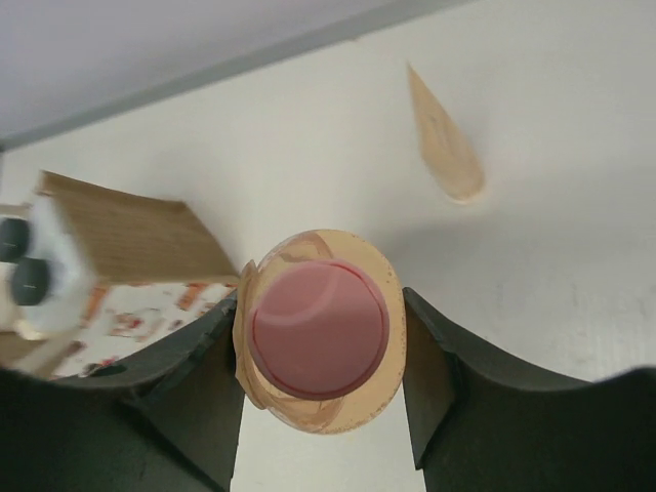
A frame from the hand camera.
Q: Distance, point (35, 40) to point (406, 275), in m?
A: 0.488
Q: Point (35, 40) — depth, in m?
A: 0.448
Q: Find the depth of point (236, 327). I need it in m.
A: 0.114
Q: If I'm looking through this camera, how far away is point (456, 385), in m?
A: 0.078
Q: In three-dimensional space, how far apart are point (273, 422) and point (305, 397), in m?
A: 0.313
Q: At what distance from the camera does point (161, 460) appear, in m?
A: 0.068
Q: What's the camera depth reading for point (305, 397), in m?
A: 0.099
